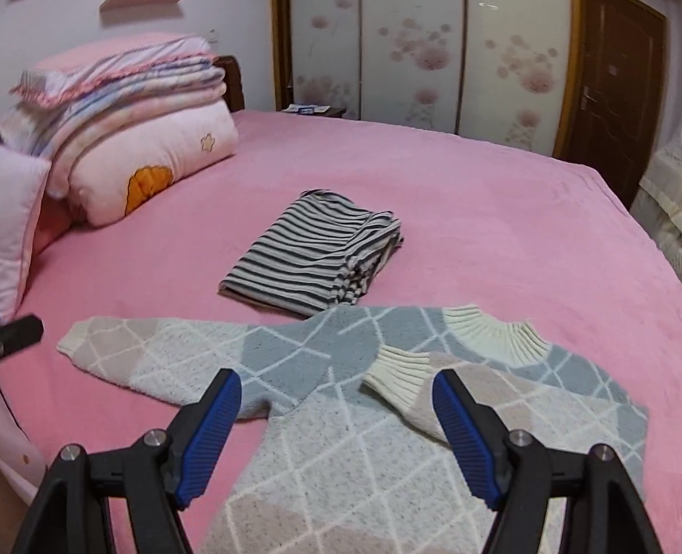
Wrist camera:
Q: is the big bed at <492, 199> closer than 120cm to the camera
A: Yep
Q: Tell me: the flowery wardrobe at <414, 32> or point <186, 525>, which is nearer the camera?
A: point <186, 525>
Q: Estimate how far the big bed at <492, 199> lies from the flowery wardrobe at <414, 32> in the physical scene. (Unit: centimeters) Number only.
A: 162.2
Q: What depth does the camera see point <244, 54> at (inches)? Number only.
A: 68.3
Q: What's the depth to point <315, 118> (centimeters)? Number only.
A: 156.1
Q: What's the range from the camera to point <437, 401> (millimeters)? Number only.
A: 111
